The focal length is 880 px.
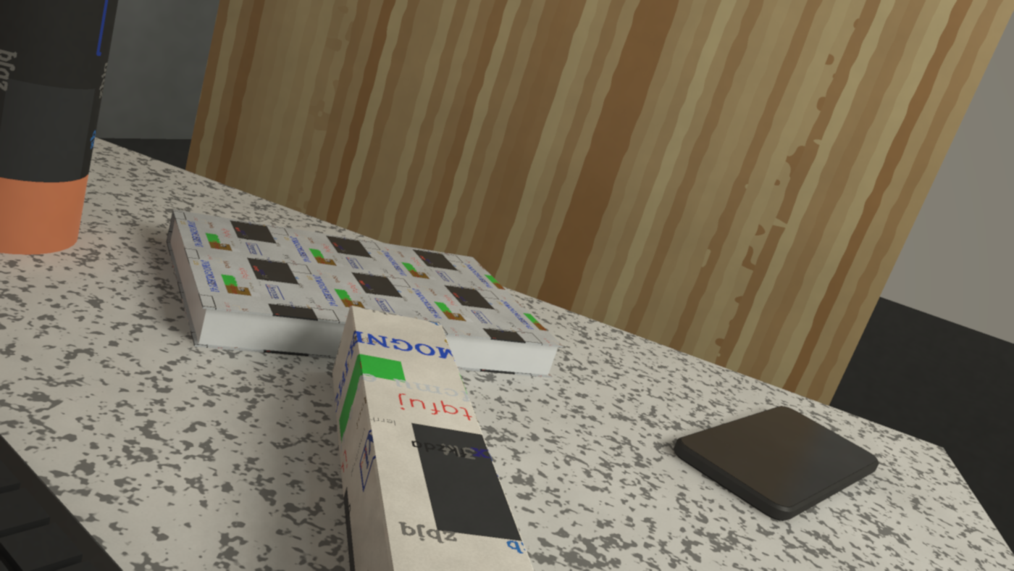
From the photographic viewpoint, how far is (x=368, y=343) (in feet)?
1.291

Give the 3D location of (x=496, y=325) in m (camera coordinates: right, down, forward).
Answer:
(-0.006, 0.023, 0.513)

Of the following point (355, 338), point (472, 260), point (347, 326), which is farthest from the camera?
point (472, 260)

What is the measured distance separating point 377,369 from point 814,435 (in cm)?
30.4

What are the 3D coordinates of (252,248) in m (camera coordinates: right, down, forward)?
(-0.147, -0.022, 0.509)

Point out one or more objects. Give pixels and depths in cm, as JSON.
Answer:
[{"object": "book", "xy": [331, 274], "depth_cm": 50.9}]

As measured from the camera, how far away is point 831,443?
53.9 cm

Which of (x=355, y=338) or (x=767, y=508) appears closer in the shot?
(x=355, y=338)

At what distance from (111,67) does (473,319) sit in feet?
9.507

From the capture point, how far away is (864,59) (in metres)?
0.879

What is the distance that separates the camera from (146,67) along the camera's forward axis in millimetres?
3104

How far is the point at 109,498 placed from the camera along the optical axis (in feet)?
0.987

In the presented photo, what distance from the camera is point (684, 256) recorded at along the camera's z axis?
3.154ft

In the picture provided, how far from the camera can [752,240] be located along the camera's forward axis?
943 millimetres

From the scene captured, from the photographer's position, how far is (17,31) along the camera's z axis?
1.363 ft

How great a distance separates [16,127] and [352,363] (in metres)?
0.209

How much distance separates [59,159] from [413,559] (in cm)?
31.4
